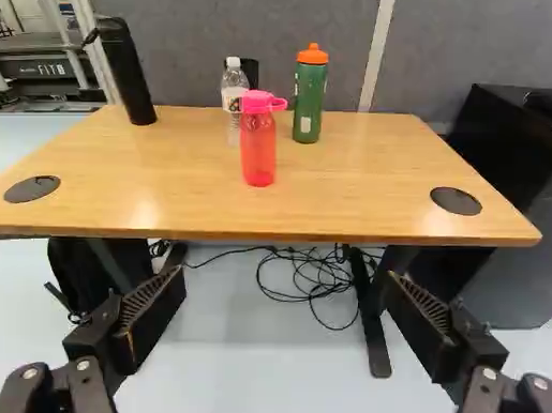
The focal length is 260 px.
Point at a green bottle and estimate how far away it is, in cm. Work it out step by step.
Pixel: (310, 102)
Opposite edges: (295, 91), (324, 94)
Span in the image = √((324 − 295)² + (94 − 91)²) = 29 px
True span ≈ 6.9 cm
Distance = focal length × true span / span in the image = 260 × 6.9 / 29 = 61.9 cm
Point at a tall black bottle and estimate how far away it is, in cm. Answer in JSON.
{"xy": [125, 70], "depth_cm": 64.3}
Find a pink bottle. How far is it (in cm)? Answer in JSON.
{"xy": [258, 149], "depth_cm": 47.0}
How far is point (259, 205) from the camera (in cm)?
47.4
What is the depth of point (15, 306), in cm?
97.6
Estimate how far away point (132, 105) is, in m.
0.70
